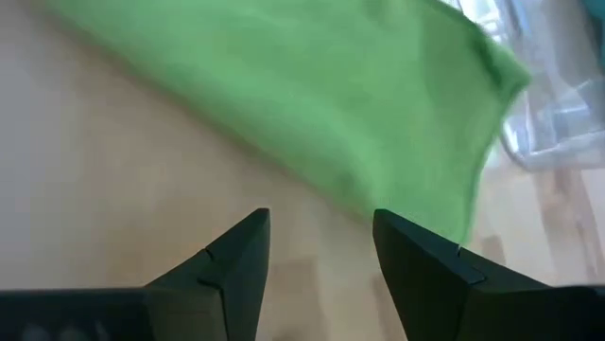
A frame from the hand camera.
Query: How far back from the lens is the spot at pixel x=533, y=149? Round it.
Result: roughly 23 cm
Query: How far back from the lens is the spot at pixel x=294, y=177? Round it.
Result: roughly 16 cm
Query: How far back from the lens is the spot at pixel x=106, y=83? Round it.
Result: roughly 14 cm
Query: How far back from the lens is the spot at pixel x=405, y=225? Round it.
Result: roughly 9 cm
Query: How far back from the lens is the spot at pixel x=167, y=59? Round it.
Result: roughly 14 cm
